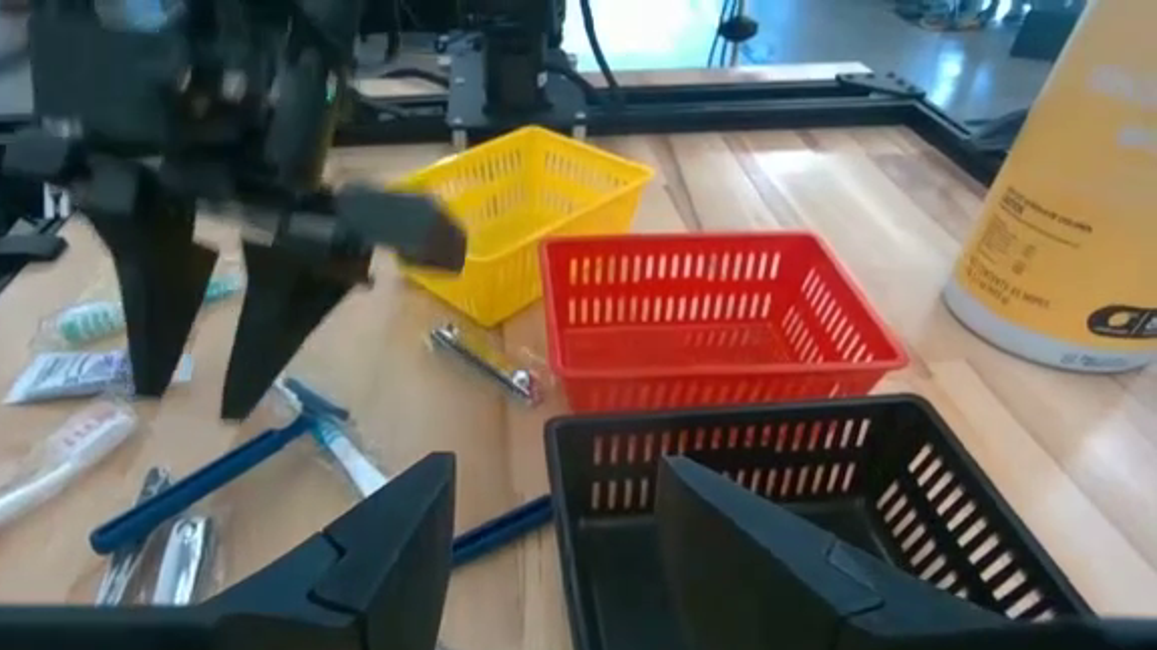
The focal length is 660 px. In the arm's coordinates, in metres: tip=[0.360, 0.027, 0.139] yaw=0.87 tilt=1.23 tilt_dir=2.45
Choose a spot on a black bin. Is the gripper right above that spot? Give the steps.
Black bin: pixel (622, 584)
Where the gripper would land: below the picture
Error right in the picture: about 0.031 m
Error up in the picture: about 0.072 m
Picture right, in the arm's axes = (cos(yaw), sin(yaw)) = (cos(0.87), sin(0.87)) = (0.645, 0.764)
Picture up, in the arm's axes = (-sin(yaw), cos(yaw)) = (-0.764, 0.645)
Move = error right * picture right + error up * picture up = 0.031 * (0.645, 0.764) + 0.072 * (-0.764, 0.645) = (-0.035, 0.070) m
Goal = tip + move = (0.360, 0.027) + (-0.035, 0.070) = (0.325, 0.097) m
Length of the move = sqrt((-0.035)^2 + 0.070^2) = 0.078 m
Lined up (within 0.02 m)? 0.078 >= 0.02, so no
